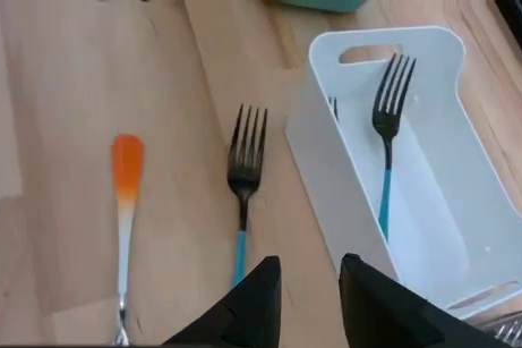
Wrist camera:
Input: If this image were shown on a transparent display and viewed from its back, is the blue-handled fork near <248, 142> to the right or left of the orange-tipped utensil near <127, 149>?
Output: Left
Input: If the picture were rotated 90 degrees clockwise, would the blue handle near <242, 232> appear above or below the orange-tipped utensil near <127, 149>?
Output: Below
